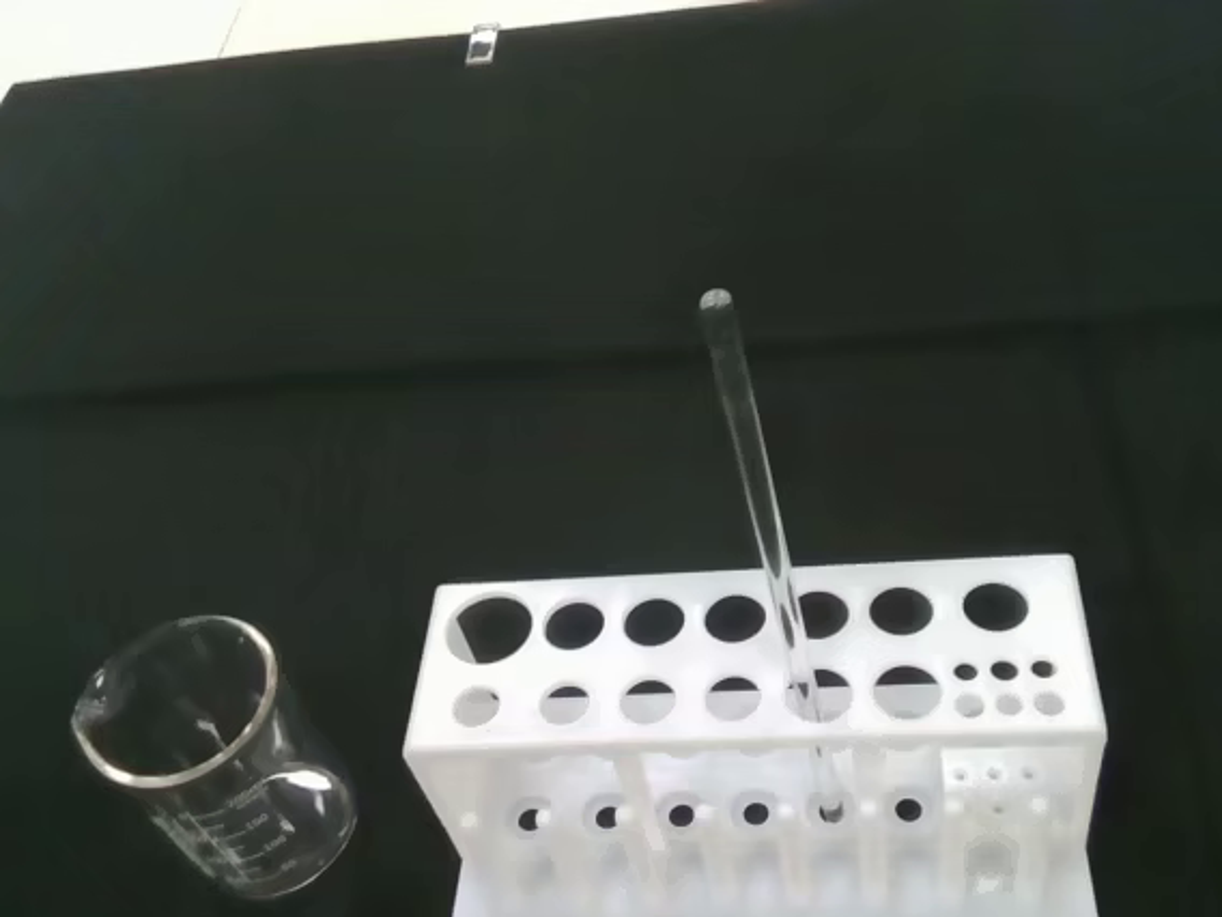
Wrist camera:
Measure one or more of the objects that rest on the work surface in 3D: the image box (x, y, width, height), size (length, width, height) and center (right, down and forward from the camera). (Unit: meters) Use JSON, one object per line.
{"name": "glass beaker", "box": [71, 616, 284, 284], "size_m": [0.067, 0.065, 0.097], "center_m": [-0.139, 0.114, 0.493]}

